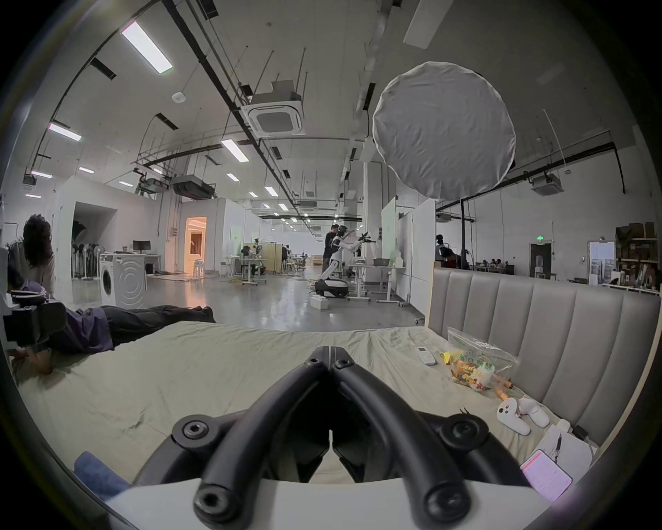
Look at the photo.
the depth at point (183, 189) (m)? roughly 5.271 meters
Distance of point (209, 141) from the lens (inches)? roughly 170.0 inches
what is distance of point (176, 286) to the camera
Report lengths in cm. roughly 414.3 centimeters
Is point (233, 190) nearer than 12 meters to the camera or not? yes
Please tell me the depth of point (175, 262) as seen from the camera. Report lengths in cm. roughly 599.7 centimeters
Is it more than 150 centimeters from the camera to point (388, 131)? no
